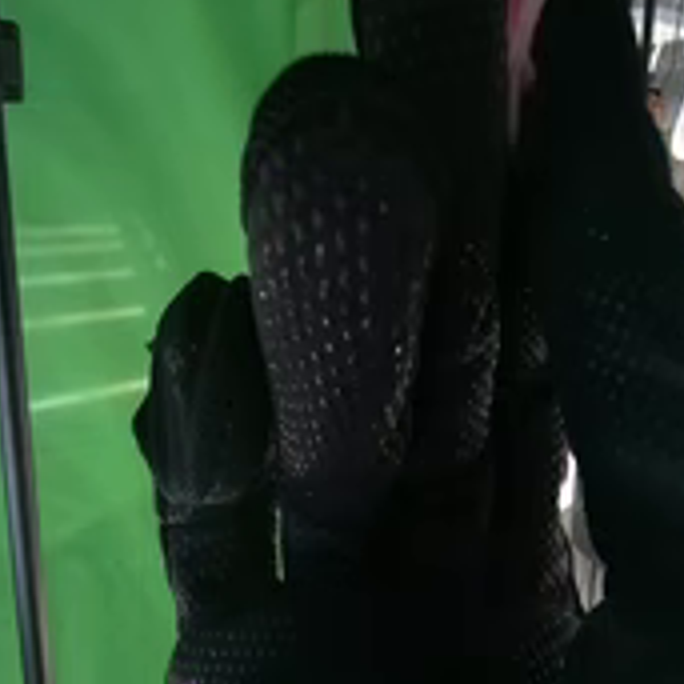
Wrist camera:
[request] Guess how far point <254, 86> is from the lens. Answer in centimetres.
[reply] Maybe 121.2 centimetres.
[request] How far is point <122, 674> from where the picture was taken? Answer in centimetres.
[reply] It's roughly 122.4 centimetres from the lens.
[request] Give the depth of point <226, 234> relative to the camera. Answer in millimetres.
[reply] Its depth is about 1226 millimetres.
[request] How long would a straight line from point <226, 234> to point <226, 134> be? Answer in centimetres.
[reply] Straight line: 14.7 centimetres.
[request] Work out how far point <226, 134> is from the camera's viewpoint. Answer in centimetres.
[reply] Estimated at 119.5 centimetres.
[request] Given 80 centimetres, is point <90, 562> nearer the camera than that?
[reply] Nope.
